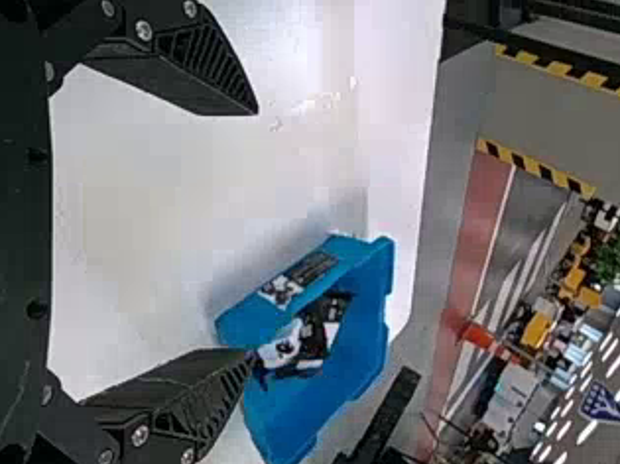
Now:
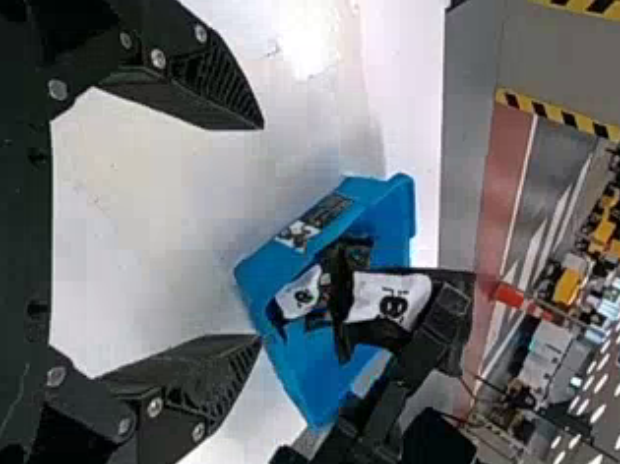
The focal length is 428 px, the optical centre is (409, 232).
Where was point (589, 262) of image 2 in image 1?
[558, 307]
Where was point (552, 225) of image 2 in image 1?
[524, 267]
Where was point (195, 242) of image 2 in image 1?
[183, 296]
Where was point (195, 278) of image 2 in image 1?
[178, 329]
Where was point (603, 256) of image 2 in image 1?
[572, 302]
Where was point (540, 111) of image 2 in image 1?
[518, 162]
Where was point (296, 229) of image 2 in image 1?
[279, 284]
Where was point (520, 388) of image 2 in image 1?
[483, 430]
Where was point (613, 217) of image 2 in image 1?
[583, 264]
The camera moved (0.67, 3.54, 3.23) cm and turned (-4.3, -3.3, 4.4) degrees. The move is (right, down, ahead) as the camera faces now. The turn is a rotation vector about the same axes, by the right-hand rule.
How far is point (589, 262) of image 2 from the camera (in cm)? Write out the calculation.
Match in image 1: (558, 307)
Lens distortion: small
Without the rotation = (558, 307) rotated by (4.3, 3.3, -4.4) degrees = (589, 263)
Parallax in y = 263 - 262 = 1 px, too small to triangulate
Depth ≈ 773.0 cm
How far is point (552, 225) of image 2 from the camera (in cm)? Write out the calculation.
Match in image 1: (524, 267)
Lens distortion: small
Without the rotation = (524, 267) rotated by (4.3, 3.3, -4.4) degrees = (552, 225)
Parallax in x = 552 - 552 = 0 px, too small to triangulate
Depth ≈ 615.6 cm
